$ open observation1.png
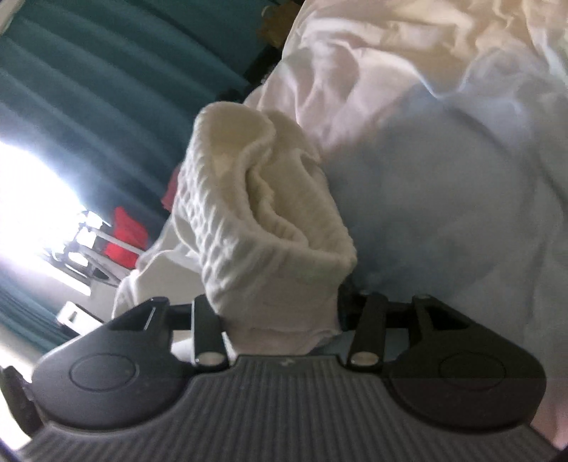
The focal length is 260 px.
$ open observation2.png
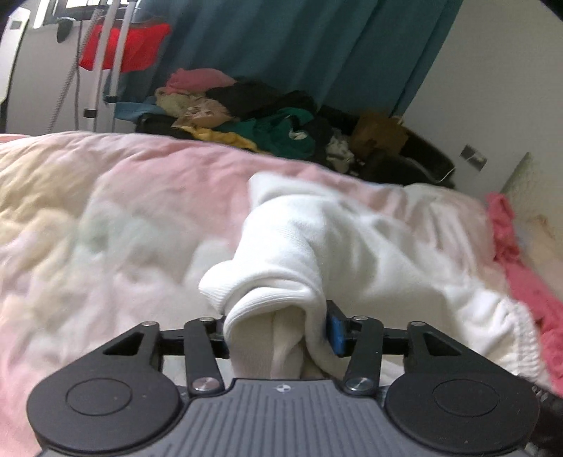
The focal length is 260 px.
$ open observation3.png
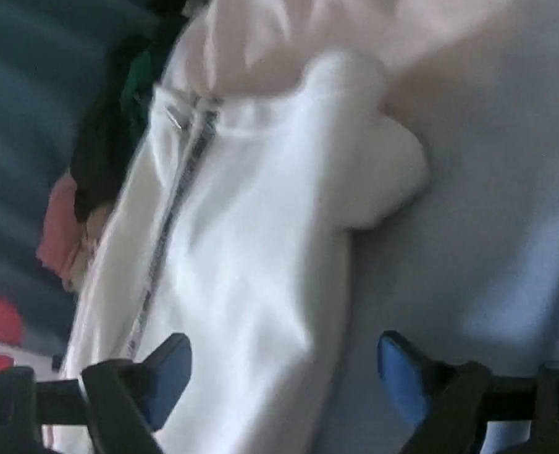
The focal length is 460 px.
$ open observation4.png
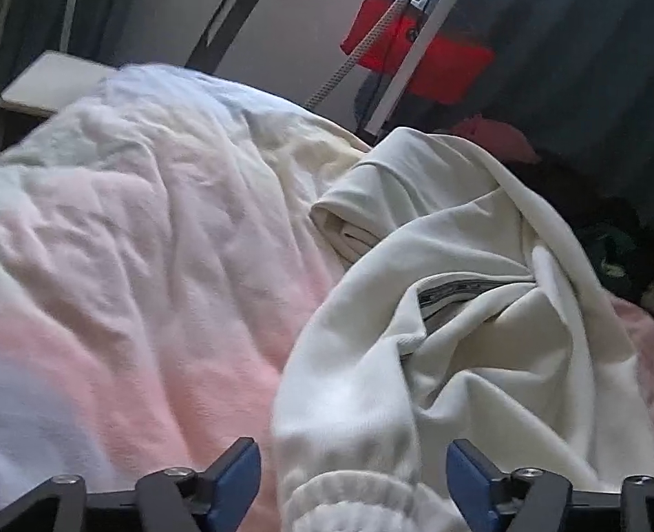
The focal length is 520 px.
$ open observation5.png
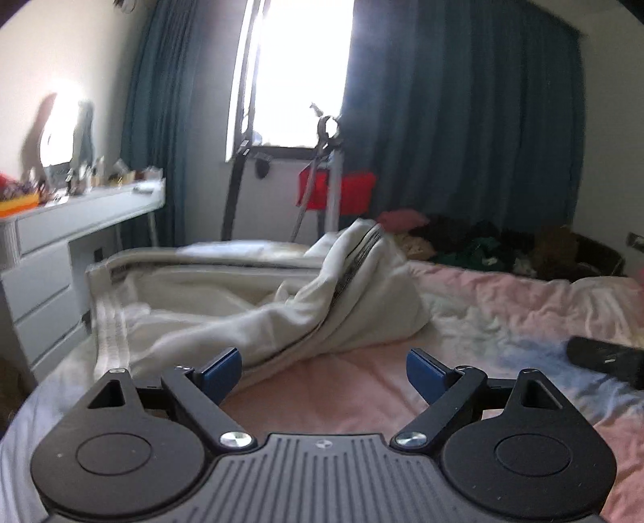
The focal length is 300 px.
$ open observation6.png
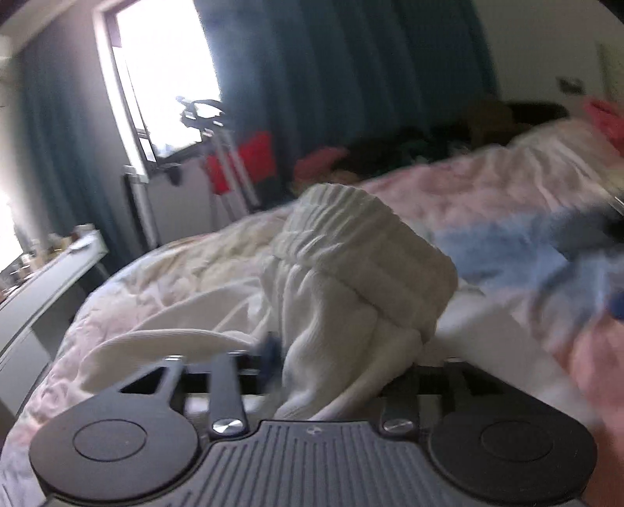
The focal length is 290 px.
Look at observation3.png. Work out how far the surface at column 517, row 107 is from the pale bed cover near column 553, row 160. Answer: I'd say 2.9 centimeters.
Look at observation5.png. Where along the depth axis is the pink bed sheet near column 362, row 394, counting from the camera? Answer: Approximately 34.2 centimeters.
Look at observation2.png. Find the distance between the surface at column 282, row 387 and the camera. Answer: Its depth is about 6.1 centimeters.
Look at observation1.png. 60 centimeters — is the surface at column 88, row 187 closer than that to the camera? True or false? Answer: False.
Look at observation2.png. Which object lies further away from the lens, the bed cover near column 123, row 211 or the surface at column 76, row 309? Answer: The bed cover near column 123, row 211, I'd say.
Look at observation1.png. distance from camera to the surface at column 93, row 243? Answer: Depth: 91.4 centimeters.
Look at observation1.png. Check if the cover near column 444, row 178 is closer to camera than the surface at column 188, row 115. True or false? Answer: True.
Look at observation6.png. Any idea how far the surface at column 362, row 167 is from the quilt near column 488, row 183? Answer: approx 77.6 centimeters
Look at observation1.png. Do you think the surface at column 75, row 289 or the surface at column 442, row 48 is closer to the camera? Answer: The surface at column 442, row 48 is in front.
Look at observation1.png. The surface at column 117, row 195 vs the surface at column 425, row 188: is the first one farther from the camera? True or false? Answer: True.
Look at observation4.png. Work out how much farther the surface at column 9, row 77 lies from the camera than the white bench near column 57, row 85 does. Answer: Roughly 55.1 centimeters farther from the camera.
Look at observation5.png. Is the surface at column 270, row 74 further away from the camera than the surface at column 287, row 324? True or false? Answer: True.
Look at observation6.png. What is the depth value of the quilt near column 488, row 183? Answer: It's about 45.7 centimeters away.
